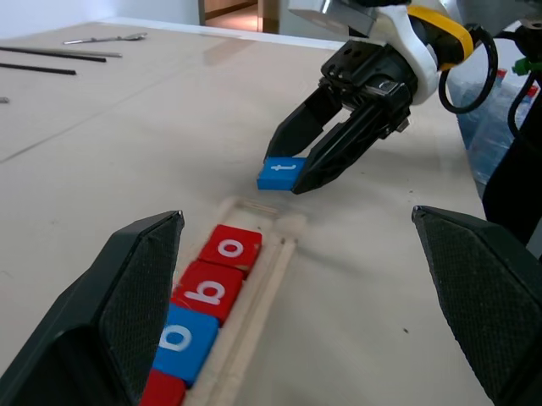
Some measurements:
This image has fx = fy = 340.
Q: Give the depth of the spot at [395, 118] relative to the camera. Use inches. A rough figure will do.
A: Around 9 inches
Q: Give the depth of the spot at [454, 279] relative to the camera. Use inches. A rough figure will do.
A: Around 3 inches
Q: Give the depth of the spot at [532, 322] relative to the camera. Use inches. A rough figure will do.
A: Around 2 inches
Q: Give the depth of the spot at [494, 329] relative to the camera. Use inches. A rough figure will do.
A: Around 3 inches
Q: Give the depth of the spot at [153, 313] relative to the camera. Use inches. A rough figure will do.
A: Around 3 inches
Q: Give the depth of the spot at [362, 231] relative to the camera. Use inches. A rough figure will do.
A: Around 9 inches
